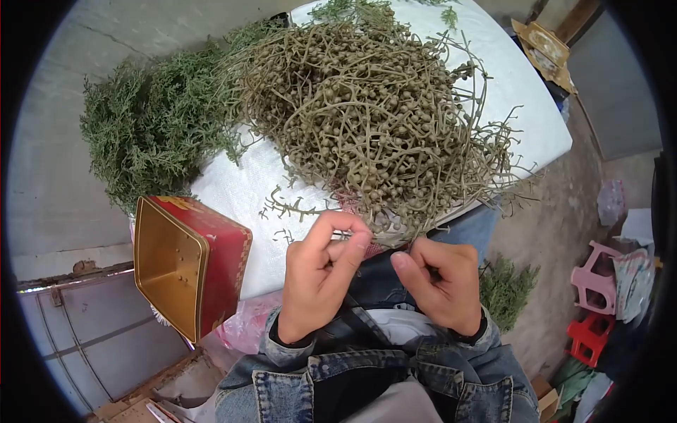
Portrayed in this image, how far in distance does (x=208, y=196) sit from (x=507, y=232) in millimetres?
1252

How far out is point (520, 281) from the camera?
0.839 m

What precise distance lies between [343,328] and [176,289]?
374 mm

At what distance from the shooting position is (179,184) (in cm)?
34.1

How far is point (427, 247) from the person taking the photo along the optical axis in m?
0.184

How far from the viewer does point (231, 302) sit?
0.319 meters

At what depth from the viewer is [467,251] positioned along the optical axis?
183mm

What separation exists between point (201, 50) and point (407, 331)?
0.716 meters

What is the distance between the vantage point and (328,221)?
0.620 feet

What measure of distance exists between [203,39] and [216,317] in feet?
1.759

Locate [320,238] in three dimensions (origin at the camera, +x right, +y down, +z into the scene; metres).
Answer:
(-0.015, 0.027, 0.185)

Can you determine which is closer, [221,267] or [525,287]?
[221,267]

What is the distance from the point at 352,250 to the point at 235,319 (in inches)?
33.75

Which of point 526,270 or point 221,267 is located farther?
point 526,270

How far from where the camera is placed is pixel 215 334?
0.857m

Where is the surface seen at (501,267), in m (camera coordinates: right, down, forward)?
(0.871, 0.322, 0.877)

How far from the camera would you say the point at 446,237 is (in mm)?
468

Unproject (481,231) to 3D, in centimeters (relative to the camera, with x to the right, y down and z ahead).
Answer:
(37.1, 6.2, 46.9)

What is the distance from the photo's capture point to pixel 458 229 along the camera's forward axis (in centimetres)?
46.9

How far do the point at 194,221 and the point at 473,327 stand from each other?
1.283 ft
